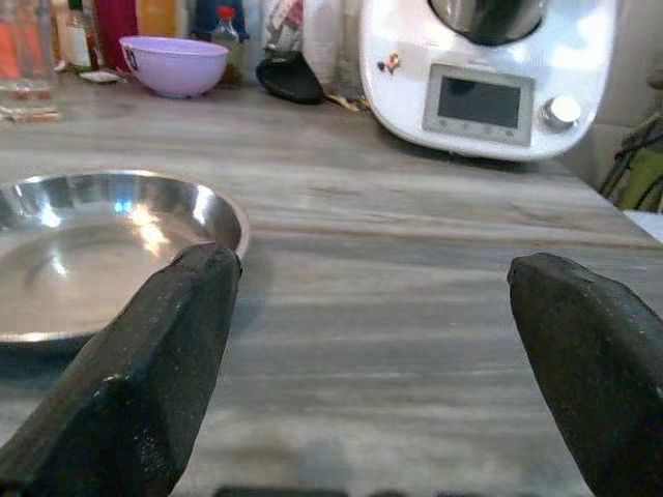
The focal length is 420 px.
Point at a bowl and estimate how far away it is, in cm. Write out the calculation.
Pixel: (194, 71)
Opposite edges: (129, 64), (223, 71)
Span in pixels = √((223 - 129)² + (71 - 64)²) = 94 px
Actual span ≈ 11.7 cm
Distance = focal length · actual span / span in pixels = 420 · 11.7 / 94 = 52.3 cm
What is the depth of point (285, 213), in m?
0.316
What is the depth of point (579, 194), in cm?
44.5
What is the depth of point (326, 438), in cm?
16.1
